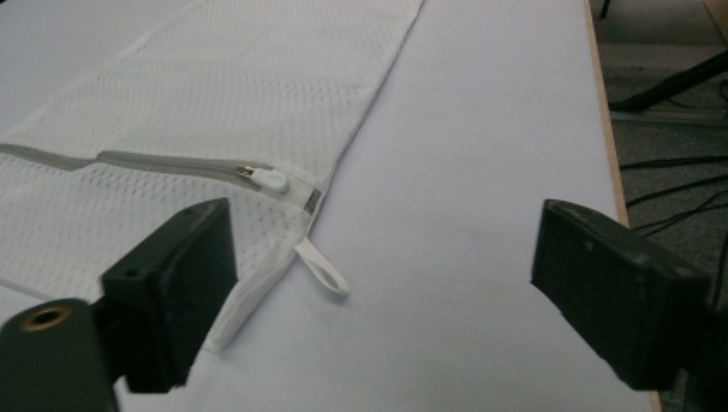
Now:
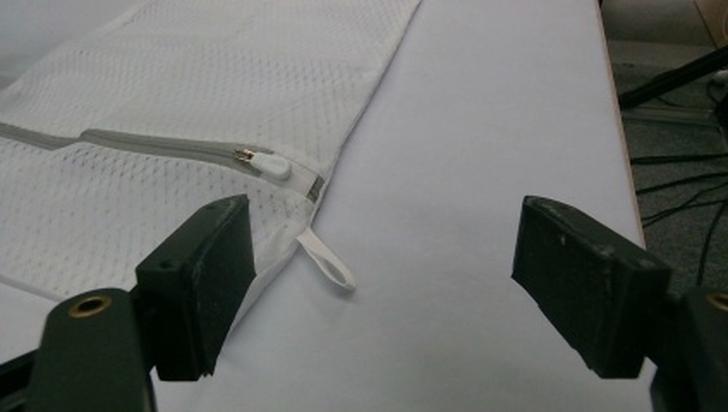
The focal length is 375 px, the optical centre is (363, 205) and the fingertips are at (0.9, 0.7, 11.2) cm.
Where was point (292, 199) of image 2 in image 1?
[290, 212]
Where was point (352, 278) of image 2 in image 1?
[346, 285]
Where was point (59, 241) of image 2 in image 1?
[77, 255]
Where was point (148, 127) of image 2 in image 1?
[158, 148]
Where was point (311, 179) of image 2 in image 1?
[308, 192]
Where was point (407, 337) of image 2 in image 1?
[397, 339]
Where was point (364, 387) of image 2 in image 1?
[356, 387]
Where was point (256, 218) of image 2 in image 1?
[256, 230]
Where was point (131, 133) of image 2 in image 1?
[143, 153]
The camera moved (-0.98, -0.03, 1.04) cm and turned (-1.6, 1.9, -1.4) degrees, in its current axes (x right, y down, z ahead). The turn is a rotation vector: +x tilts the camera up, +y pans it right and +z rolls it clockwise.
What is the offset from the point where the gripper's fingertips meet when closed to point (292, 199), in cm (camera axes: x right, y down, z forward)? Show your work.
In image 1: (290, 212)
Lens distortion: small
Corrected for the turn = (290, 212) rotated by (1.6, -1.9, 1.4) degrees = (277, 200)
Shift in x = 277 - 292 = -15 px
Pixels from centre = 277 - 363 = -86 px
Depth = (focal length · move right - pixels from centre · move ahead) / shift = (375 · (-0.98) - (-86) · 1.04) / (-15) = (-367.5 - (-89.44)) / (-15) = -278.06 / (-15) = 18.5 cm
Right of the camera = (x - centre x) · depth / focal length = (292 - 363) · 18.5 / 375 = -3.5 cm
Down from the camera = (y - centre y) · depth / focal length = (199 - 205) · 18.5 / 375 = -0.3 cm
Offset = (right, down, depth) - fingertips = (-3.5, -0.3, 18.5) - (0.9, 0.7, 11.2) = (-4.4, -1.0, 7.3) cm
Is that point where the fingertips would close? no
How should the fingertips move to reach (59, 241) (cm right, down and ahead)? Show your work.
In image 1: (77, 255)
Lens distortion: small
Corrected for the turn = (77, 255) rotated by (1.6, -1.9, 1.4) degrees = (57, 238)
Shift in y = 238 - 241 = -3 px, too small to triangulate
Depth by eye ≈ 19.0 cm
Right of the camera ≈ -15.6 cm
Down from the camera ≈ 1.8 cm
Offset = (right, down, depth) - fingertips = (-15.6, 1.8, 19.0) - (0.9, 0.7, 11.2) = (-16.5, 1.1, 7.8) cm
Is that point where the fingertips would close? no
